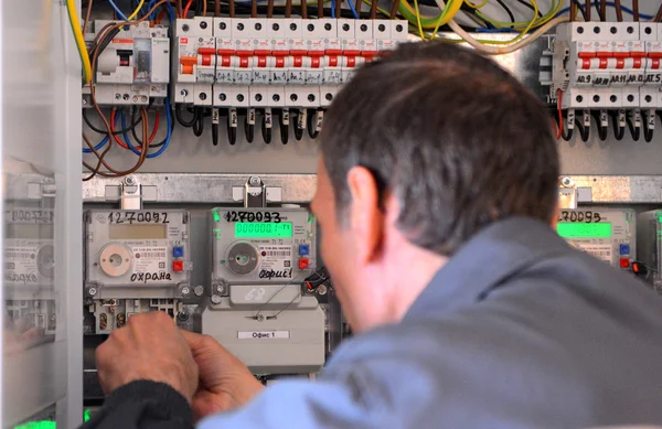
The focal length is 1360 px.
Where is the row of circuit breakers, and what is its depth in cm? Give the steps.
Pixel: (238, 61)
Edge pixels: (97, 70), (406, 39)
Size in the image = √((406 − 97)² + (70 − 39)²) = 311 px
True size ≈ 31.2 cm
Depth = focal length × true size / size in the image = 1360 × 31.2 / 311 = 136.4 cm
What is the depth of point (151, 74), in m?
1.37
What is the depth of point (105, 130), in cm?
141.5
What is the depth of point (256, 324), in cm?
136.4
